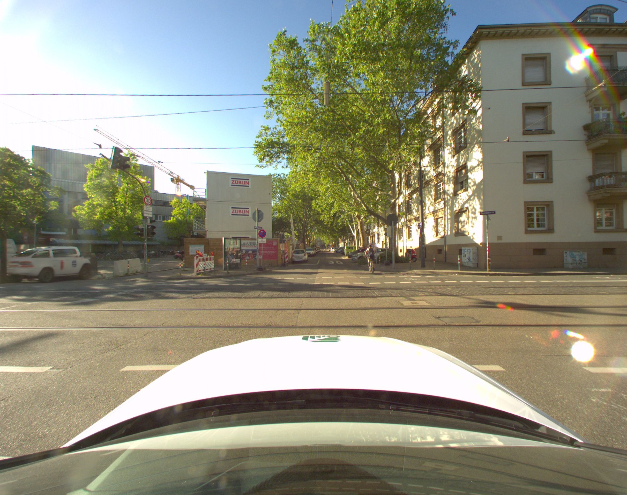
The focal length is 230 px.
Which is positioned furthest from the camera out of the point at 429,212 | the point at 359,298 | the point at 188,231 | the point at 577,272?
the point at 188,231

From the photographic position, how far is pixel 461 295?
7.36 meters

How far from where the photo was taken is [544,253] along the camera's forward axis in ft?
49.8

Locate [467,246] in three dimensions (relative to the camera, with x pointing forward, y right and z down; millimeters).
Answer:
(16931, 10796, 1)

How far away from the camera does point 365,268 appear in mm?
18153

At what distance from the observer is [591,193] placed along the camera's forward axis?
14.7 meters

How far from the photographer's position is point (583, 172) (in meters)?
15.0

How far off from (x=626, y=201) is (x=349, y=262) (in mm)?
20251

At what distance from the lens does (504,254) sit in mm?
15059

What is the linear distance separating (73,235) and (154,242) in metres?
13.8

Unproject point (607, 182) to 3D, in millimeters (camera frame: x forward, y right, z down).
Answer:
(15186, 18739, -4078)

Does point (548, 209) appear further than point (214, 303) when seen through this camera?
Yes

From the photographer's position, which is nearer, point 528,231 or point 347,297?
point 347,297

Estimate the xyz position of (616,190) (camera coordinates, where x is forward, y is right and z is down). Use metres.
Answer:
(14.04, 17.88, -3.29)

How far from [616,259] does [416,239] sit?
14081 mm

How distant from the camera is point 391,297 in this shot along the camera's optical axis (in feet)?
24.0

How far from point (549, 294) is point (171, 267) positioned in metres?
23.4

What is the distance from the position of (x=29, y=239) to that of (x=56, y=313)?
47.8 metres

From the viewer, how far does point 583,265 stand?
48.2ft

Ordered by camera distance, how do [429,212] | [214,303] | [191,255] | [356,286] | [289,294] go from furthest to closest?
[429,212] → [191,255] → [356,286] → [289,294] → [214,303]

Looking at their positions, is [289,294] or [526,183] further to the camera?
[526,183]

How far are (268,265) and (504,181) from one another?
18.6 metres

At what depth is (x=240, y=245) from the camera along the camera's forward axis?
58.5 feet
